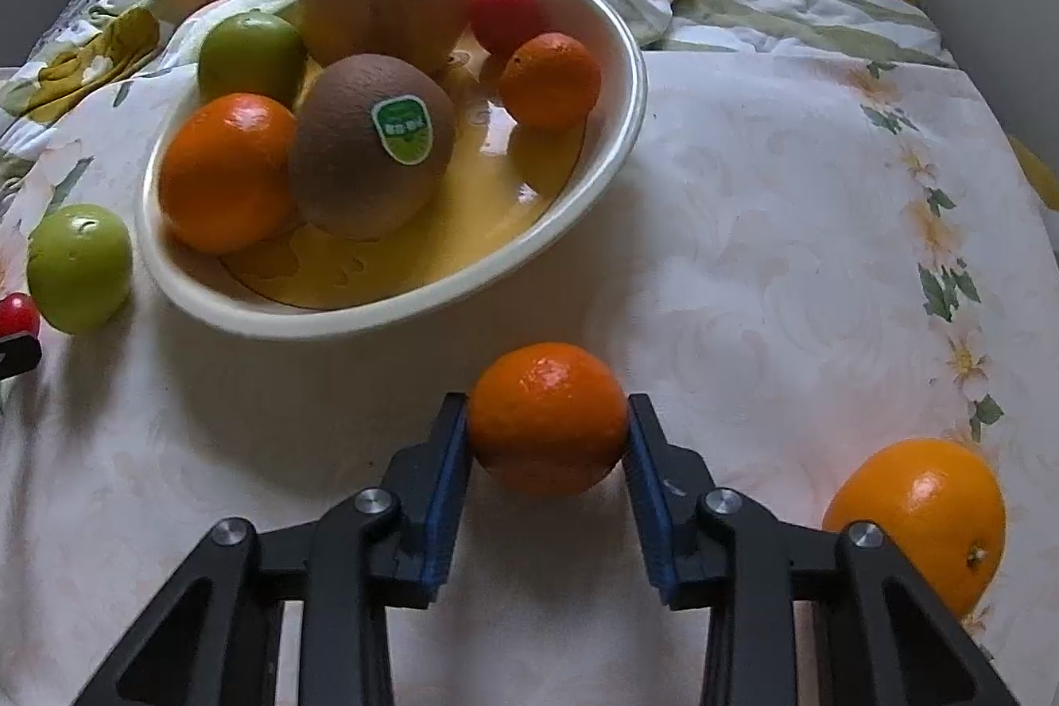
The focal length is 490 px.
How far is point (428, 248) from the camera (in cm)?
15.4
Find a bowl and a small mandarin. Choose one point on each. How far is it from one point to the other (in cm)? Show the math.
Bowl: pixel (552, 215), depth ≈ 12.5 cm
Small mandarin: pixel (548, 417), depth ≈ 9.9 cm
Offset in the image plane ≈ 4.5 cm
Depth offset = 12.5 − 9.9 = 2.6 cm
Total distance = √(offset in the image plane² + depth offset²) = √(4.5² + 2.6²) = 5.2 cm
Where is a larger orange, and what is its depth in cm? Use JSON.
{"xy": [917, 522], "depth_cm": 7.6}
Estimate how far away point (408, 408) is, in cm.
13.6
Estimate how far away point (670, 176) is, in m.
0.173
